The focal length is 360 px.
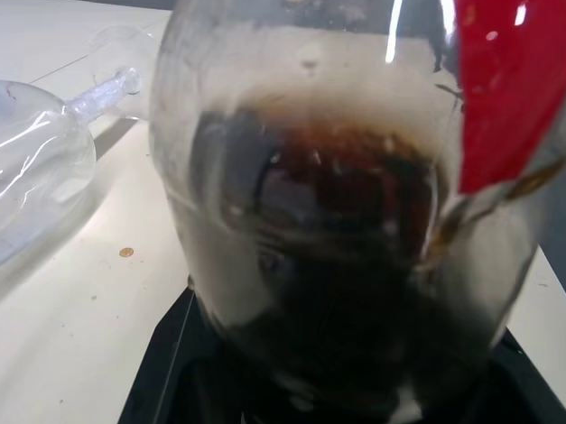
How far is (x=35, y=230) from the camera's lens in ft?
0.521

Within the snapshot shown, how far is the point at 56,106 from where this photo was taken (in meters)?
0.175

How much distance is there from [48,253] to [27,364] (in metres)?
0.057

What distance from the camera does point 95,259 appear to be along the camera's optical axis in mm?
166

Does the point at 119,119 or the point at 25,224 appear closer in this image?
the point at 25,224

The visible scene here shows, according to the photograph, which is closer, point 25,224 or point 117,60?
point 25,224

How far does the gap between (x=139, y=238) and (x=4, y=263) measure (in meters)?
0.055

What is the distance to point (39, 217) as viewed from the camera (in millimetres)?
162

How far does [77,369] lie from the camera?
0.415 ft

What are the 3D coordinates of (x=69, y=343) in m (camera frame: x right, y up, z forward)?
(-0.081, -0.050, 0.134)

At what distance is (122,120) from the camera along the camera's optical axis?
0.851 feet

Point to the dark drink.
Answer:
(329, 293)

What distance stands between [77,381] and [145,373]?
3.35 inches

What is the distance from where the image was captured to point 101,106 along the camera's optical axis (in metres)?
0.209

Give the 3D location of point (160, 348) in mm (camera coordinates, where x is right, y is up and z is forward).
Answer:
(-23, -25, 65)

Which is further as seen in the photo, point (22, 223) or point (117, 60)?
point (117, 60)

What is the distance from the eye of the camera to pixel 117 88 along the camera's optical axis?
0.225 m

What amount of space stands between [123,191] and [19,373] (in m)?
0.107
